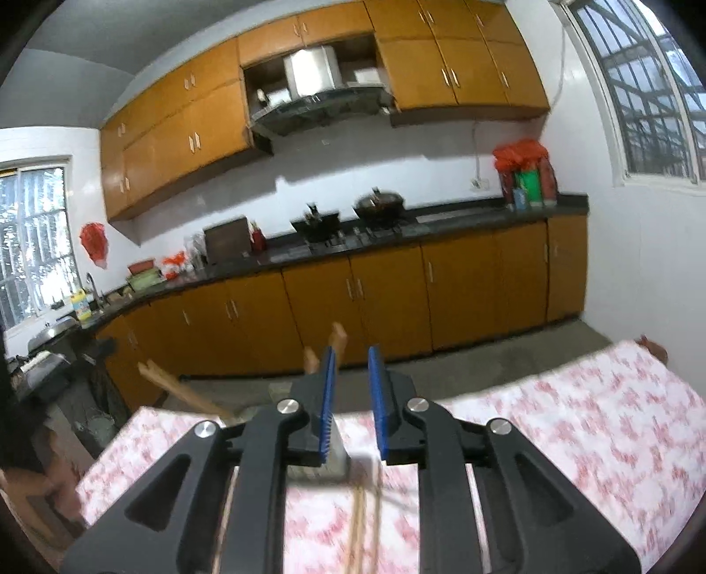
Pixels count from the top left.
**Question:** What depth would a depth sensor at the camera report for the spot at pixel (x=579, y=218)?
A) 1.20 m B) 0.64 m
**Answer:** A

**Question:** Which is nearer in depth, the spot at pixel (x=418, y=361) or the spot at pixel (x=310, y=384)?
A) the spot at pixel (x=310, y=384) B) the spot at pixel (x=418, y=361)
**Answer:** A

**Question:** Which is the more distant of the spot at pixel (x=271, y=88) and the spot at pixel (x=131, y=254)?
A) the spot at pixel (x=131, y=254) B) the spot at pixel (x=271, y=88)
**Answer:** A

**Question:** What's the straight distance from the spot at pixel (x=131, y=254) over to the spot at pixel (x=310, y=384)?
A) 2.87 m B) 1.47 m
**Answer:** A

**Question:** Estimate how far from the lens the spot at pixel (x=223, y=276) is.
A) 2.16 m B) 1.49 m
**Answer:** B

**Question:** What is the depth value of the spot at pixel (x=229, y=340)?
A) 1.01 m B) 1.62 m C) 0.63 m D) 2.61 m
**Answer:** B

